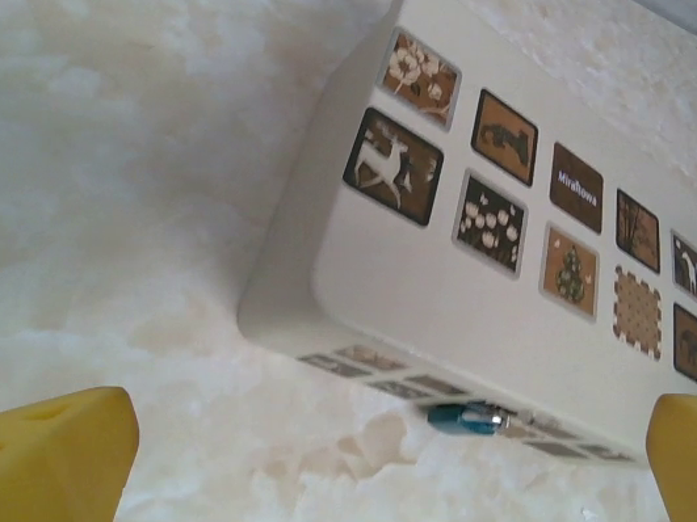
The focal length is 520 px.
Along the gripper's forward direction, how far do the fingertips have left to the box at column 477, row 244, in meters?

around 0.120 meters

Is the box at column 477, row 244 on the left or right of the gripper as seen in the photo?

right

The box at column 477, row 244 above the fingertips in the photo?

yes

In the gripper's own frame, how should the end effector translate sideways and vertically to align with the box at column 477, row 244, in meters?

0.035 meters right / 0.027 meters down

